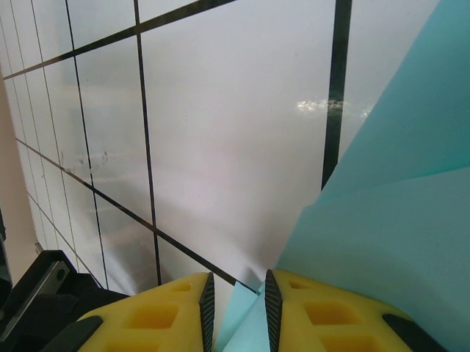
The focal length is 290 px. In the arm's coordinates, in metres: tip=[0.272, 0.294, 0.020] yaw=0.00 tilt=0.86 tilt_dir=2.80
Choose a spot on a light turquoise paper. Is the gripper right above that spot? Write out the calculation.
Light turquoise paper: at (244, 297)
Where the gripper would land: (264, 273)
Gap right in the image ≈ -0.010 m
Gap up in the image ≈ -0.014 m
Image right, in the arm's axes = (cos(yaw), sin(yaw)) = (cos(0.00), sin(0.00)) = (1.000, 0.000)
Image up, in the arm's axes = (-sin(yaw), cos(yaw)) = (0.000, 1.000)
Move = gap right × image right + gap up × image up = -0.010 × (1.000, 0.000) + (-0.014) × (0.000, 1.000) = (-0.010, -0.014) m
Target = tip + move = (0.272, 0.294) + (-0.010, -0.014) = (0.262, 0.280) m
Length of the move = √((-0.010)² + (-0.014)²) = 0.017 m
Lined up (within 0.02 m)? 0.017 < 0.02, so yes
